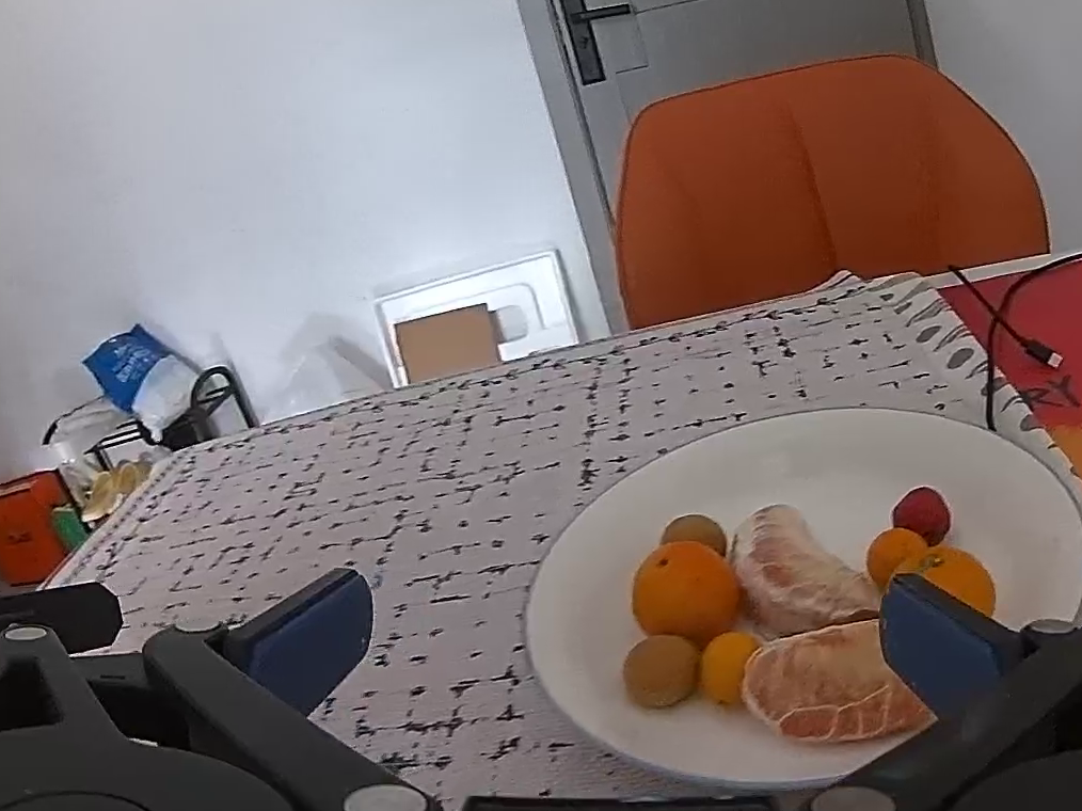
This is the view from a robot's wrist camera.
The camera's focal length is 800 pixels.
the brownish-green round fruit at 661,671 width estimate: 2.6 cm
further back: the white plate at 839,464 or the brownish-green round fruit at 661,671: The white plate
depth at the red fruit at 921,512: 29.3 cm
